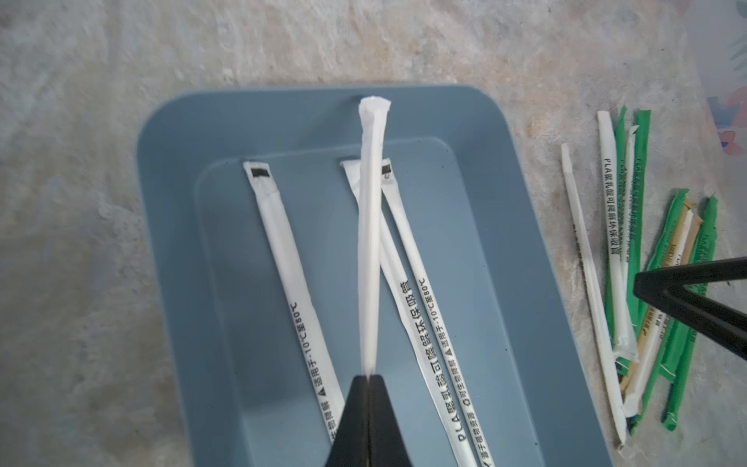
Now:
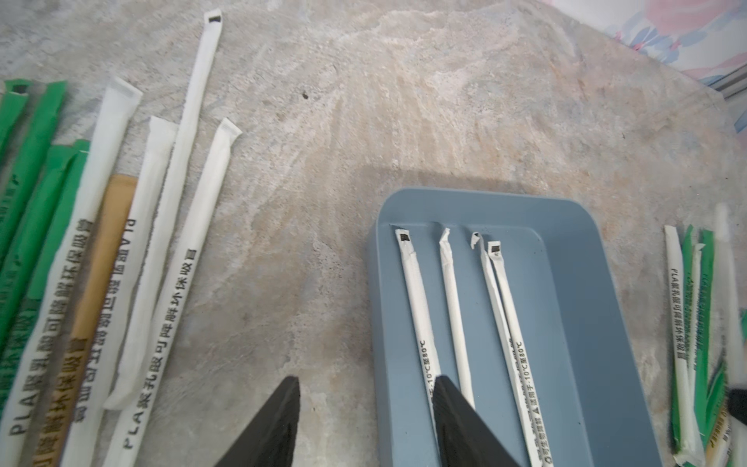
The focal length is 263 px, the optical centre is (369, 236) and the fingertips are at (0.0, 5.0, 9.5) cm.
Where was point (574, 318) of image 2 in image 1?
[492, 236]
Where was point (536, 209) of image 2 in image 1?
[433, 107]
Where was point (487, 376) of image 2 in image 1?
[385, 330]
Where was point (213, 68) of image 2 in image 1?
out of view
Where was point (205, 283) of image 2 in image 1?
out of view
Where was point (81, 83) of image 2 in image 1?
out of view
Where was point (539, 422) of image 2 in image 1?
[453, 364]
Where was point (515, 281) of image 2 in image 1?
[417, 206]
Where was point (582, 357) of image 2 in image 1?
[503, 278]
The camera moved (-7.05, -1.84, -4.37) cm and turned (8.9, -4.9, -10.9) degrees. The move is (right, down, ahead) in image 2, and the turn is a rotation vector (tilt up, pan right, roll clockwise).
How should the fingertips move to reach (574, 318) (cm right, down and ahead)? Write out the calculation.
Same point in image 1: (492, 236)
Lens distortion: small
With the camera's turn undone = (492, 236) rotated by (-8.9, 4.9, 10.9) degrees = (517, 305)
Parallax in x = 517 - 574 = -57 px
Pixels from centre = 517 - 369 = 148 px
Depth = (focal length * move right - pixels from centre * move ahead) / parallax = (263 * (-7.05) - 148 * (-4.37)) / (-57) = (-1854.15 - (-646.76)) / (-57) = -1207.39 / (-57) = 21.2 cm
Right of the camera ≈ 16.7 cm
Down from the camera ≈ 6.2 cm
Offset = (right, down, depth) - fingertips = (16.7, 6.2, 21.2) - (0.0, 5.0, 9.5) = (16.7, 1.2, 11.7) cm
Would the fingertips close on that exact spot? no
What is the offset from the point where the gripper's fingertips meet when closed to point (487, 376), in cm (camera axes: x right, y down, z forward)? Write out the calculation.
Same point in image 1: (385, 330)
Lens distortion: small
With the camera's turn undone = (385, 330) rotated by (-8.9, 4.9, 10.9) degrees = (386, 383)
Parallax in x = 386 - 487 = -101 px
Pixels from centre = 386 - 369 = 17 px
Depth = (focal length * move right - pixels from centre * move ahead) / parallax = (263 * (-7.05) - 17 * (-4.37)) / (-101) = (-1854.15 - (-74.29)) / (-101) = -1779.86 / (-101) = 17.6 cm
Right of the camera ≈ 7.9 cm
Down from the camera ≈ 8.8 cm
Offset = (right, down, depth) - fingertips = (7.9, 8.8, 17.6) - (0.0, 5.0, 9.5) = (7.9, 3.8, 8.1) cm
Would the fingertips close on that exact spot? no
